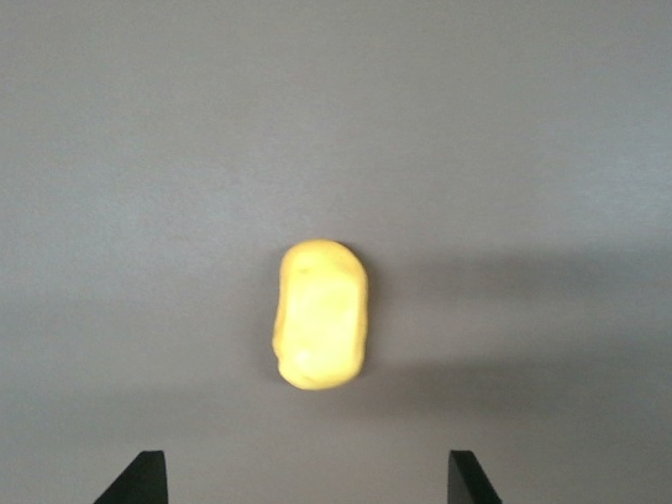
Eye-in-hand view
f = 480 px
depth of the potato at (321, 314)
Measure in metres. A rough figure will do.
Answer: About 0.28 m.
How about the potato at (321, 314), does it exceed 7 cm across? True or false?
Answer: False.
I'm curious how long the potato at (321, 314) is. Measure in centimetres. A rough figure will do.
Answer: About 9 cm.
